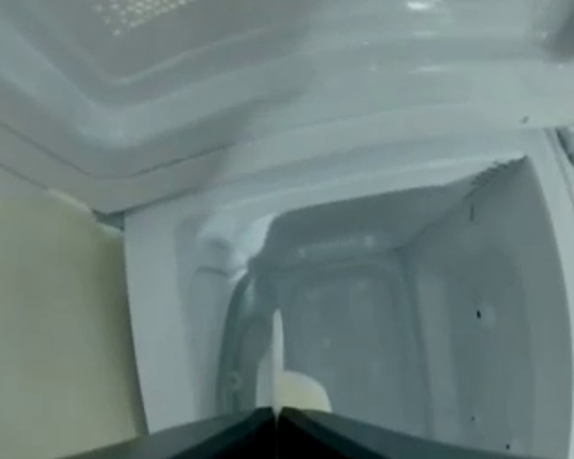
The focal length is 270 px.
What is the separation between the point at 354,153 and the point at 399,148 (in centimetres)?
1.8

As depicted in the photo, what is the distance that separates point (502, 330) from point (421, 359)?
16.9 cm

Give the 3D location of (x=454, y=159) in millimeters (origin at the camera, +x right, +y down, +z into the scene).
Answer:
(71, -32, 107)

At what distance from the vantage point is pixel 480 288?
0.161m

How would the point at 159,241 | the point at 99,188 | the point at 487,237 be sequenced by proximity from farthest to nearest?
1. the point at 487,237
2. the point at 159,241
3. the point at 99,188

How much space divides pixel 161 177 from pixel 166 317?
0.218ft

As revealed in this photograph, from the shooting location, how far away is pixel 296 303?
0.323 meters

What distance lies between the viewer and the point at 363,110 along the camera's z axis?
0.084m

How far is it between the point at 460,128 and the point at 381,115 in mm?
33

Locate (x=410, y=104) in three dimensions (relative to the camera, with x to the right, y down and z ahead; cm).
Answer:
(3.9, -4.1, 8.2)

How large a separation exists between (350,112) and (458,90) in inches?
1.39

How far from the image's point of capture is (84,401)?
94mm

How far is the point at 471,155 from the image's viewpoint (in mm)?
106

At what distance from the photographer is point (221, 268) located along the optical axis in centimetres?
17.4

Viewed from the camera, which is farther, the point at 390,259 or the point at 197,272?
the point at 390,259

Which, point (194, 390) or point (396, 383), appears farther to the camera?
point (396, 383)

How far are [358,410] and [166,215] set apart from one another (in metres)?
0.310

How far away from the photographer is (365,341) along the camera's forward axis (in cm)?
30.4

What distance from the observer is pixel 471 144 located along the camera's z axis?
100 millimetres

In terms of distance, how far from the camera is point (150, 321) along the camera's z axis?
120mm

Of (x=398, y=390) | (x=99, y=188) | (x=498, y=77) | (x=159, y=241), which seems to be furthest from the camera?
(x=398, y=390)

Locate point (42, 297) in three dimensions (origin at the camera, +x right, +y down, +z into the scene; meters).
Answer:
(-0.105, 0.026, 0.092)

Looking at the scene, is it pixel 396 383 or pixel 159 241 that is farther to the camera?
pixel 396 383
